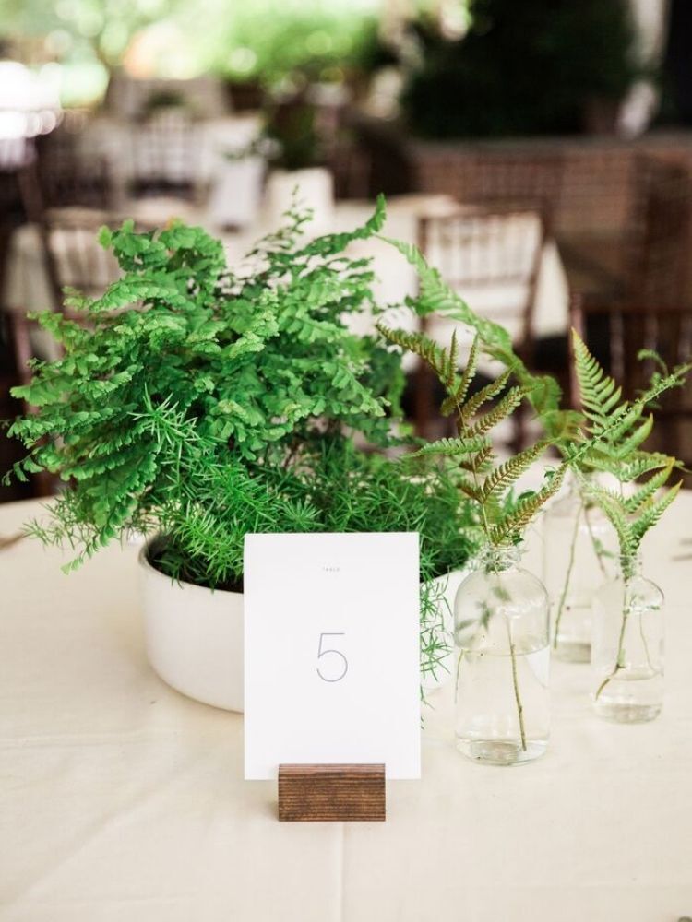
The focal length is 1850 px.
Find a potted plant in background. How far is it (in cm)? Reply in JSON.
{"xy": [226, 431], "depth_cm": 140.6}
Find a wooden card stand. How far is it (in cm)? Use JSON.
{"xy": [331, 792], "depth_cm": 133.7}
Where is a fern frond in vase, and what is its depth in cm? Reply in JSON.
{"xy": [496, 578], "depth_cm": 140.0}
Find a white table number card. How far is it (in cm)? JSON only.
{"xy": [332, 651], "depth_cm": 134.5}
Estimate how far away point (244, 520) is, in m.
1.43
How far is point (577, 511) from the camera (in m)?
1.66
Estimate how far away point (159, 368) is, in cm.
142.6
